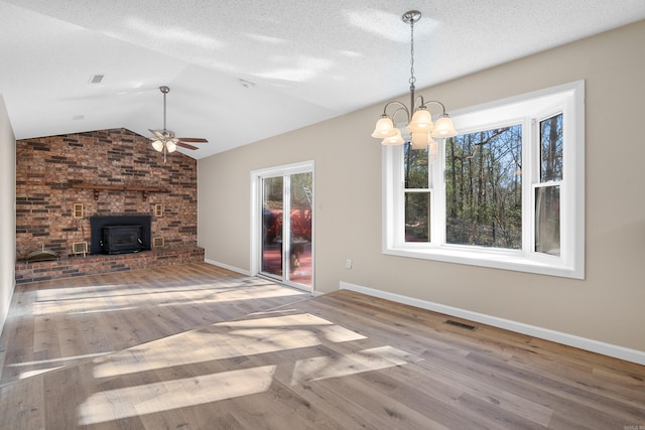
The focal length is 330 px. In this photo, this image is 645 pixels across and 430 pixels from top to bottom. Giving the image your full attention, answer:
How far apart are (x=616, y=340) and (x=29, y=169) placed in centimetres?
872

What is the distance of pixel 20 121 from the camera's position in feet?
16.0

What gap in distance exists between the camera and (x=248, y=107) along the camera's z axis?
4949 millimetres

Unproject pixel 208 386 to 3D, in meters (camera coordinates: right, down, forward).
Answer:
(-0.72, 1.08, 2.06)

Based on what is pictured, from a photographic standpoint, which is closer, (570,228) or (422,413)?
(422,413)

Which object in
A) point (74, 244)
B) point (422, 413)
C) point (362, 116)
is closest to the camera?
point (422, 413)

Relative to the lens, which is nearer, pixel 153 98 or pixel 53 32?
pixel 53 32

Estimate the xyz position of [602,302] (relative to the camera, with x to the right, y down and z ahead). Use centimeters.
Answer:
(209, 65, 245)

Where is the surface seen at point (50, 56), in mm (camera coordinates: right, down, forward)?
(-2549, -1485, 3076)

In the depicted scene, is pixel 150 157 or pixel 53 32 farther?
pixel 150 157

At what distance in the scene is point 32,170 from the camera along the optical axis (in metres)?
6.19

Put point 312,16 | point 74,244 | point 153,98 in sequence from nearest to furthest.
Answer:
point 312,16 < point 153,98 < point 74,244

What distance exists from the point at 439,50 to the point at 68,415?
3.48 m

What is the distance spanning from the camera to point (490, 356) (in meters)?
2.44

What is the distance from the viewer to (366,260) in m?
4.14

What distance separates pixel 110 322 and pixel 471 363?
12.4 feet

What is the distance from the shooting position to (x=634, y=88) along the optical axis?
2.30m

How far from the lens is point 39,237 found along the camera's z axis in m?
6.29

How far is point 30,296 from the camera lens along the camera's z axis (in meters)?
4.89

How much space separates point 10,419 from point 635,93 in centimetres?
437

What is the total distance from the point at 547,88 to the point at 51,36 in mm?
4107

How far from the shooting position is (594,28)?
235 centimetres

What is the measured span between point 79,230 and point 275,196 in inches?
166
